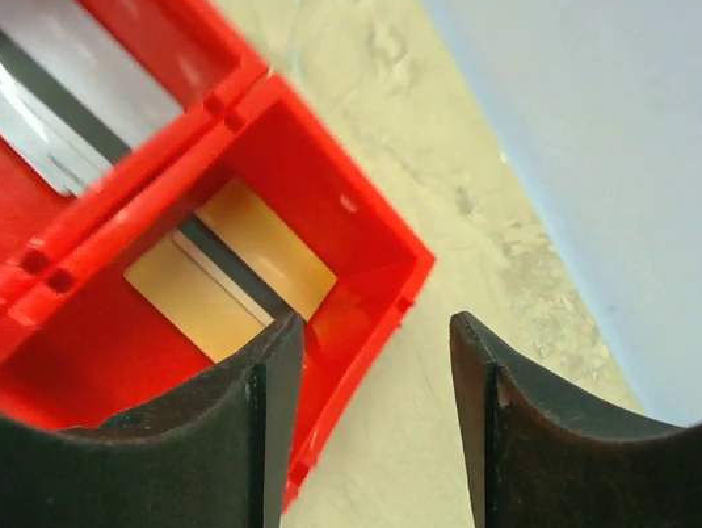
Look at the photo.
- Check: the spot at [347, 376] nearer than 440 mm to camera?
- Yes
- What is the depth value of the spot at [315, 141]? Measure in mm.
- Around 236 mm
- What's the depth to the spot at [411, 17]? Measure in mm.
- Around 393 mm
